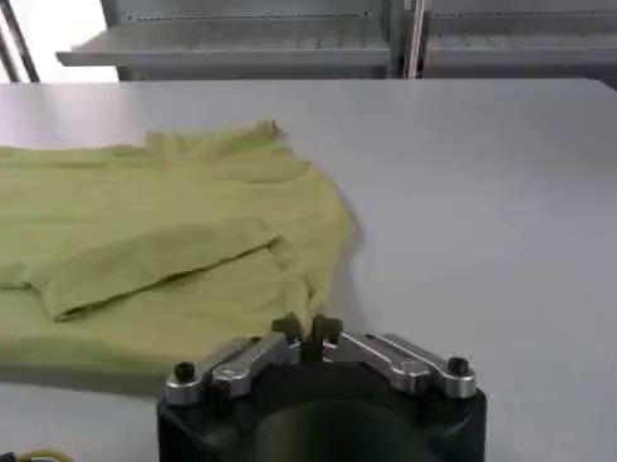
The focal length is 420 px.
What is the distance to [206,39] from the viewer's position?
118.7 centimetres

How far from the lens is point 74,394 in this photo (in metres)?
0.225

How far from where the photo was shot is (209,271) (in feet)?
0.983

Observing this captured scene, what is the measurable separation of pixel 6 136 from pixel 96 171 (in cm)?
18.6

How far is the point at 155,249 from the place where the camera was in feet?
0.991

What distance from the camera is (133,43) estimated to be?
1185 millimetres

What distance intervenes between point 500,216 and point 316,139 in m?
0.219

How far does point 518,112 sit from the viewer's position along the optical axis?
536 mm

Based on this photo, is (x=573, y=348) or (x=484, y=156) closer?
(x=573, y=348)

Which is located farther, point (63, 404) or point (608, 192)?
point (608, 192)

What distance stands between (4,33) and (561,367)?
226.3cm

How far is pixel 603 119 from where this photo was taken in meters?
0.512

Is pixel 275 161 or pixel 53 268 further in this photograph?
pixel 275 161

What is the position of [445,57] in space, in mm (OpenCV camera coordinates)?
(334, -425, 1030)

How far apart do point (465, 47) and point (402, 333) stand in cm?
99.8

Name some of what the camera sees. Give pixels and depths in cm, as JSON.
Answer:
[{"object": "T-shirt", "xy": [117, 251], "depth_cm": 29.2}]

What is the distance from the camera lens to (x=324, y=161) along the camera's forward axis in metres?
0.437

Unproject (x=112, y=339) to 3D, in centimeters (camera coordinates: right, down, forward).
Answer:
(-11.6, 6.4, 24.1)
